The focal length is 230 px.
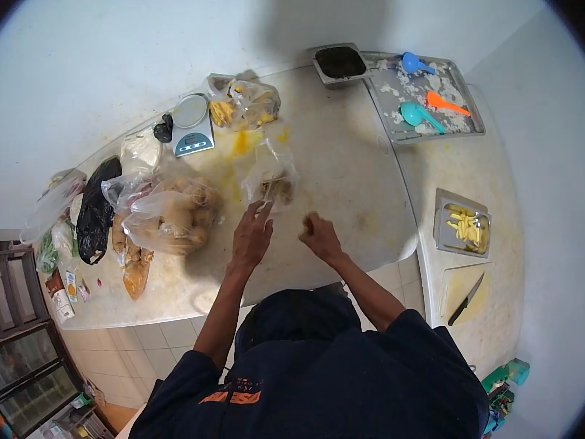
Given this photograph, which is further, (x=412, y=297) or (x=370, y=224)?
(x=412, y=297)

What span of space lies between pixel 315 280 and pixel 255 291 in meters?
0.190

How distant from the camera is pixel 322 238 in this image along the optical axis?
54.9cm

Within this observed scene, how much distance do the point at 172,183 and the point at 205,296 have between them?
1.234 feet

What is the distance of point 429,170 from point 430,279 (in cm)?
39.8

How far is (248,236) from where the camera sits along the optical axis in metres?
0.454

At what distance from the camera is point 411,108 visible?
2.246 feet

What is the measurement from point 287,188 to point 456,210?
654 mm

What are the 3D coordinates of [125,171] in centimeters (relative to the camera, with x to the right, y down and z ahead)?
(-61.1, -18.5, 64.7)

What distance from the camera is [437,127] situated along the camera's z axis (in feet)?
2.157

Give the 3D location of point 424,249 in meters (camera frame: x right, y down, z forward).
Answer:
(0.465, 0.099, 0.688)

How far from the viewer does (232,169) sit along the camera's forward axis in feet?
2.287

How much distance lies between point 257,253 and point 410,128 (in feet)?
2.284

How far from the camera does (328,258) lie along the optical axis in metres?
0.533

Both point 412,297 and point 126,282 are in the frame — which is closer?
point 126,282

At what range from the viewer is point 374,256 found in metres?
0.681

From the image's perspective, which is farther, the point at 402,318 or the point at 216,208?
the point at 216,208

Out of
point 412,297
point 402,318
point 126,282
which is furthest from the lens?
point 412,297

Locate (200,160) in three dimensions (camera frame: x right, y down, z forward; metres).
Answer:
(-0.306, -0.201, 0.697)

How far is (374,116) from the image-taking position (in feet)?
2.273

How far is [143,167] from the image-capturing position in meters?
0.659

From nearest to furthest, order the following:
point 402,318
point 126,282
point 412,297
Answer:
point 402,318 < point 126,282 < point 412,297

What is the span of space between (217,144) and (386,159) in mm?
566
